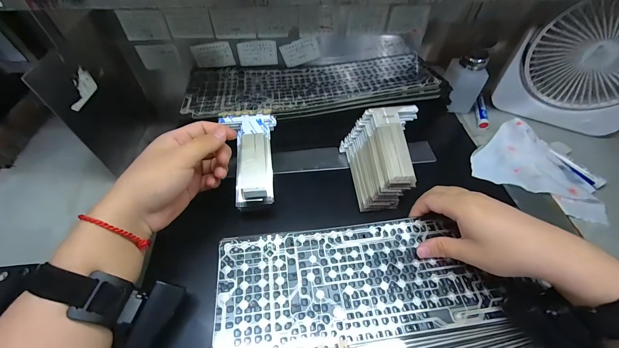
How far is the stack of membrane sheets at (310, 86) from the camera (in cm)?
40.4
